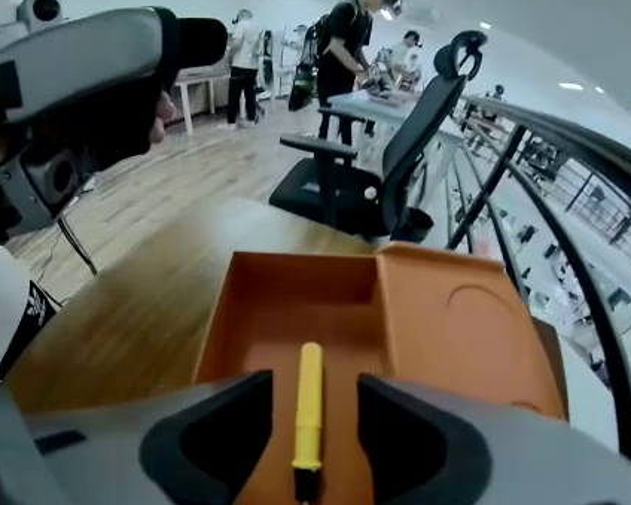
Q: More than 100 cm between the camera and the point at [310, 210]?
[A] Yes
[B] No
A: B
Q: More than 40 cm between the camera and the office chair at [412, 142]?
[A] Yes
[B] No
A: A
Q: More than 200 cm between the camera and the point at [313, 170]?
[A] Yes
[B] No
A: B
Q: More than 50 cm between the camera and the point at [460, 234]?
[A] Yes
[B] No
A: A
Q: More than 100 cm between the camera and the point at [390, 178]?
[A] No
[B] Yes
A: A
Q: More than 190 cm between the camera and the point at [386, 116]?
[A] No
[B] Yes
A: A
